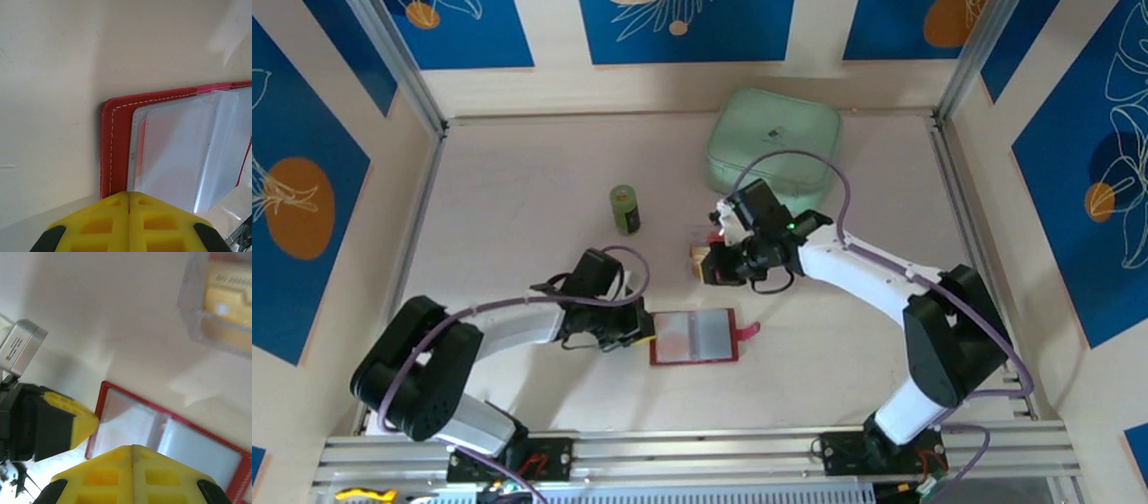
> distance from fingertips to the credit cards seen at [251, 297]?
4.2 inches
